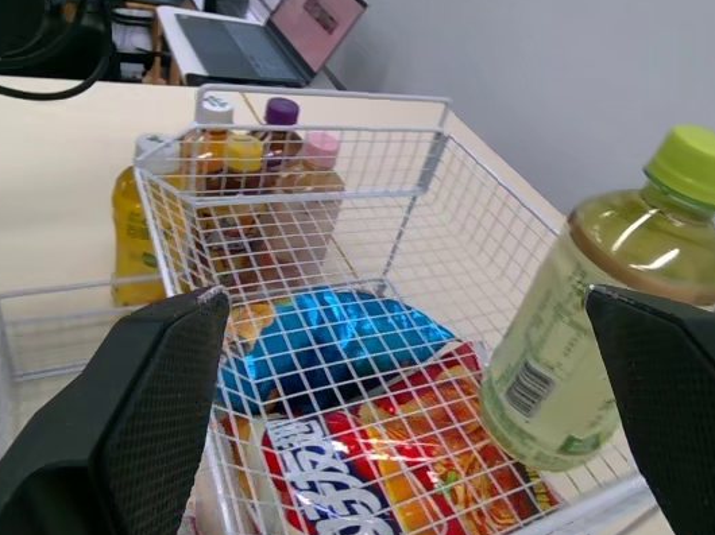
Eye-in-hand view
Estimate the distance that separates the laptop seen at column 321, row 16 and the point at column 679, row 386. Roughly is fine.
I'd say 1262 mm.
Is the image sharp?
It is fairly clear overall, though slightly soft and grainy.
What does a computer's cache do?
It keeps frequently used data close at hand so it can be accessed faster.
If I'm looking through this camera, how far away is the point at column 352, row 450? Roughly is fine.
It's roughly 302 mm from the lens.
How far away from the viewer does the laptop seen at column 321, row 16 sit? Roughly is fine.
It's 1184 mm away.
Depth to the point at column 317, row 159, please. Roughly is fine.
It's roughly 422 mm from the lens.
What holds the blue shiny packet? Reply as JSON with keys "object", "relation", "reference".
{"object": "blue shiny packet", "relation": "in", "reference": "white wire basket"}
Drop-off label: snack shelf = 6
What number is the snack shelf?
6
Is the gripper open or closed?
Open
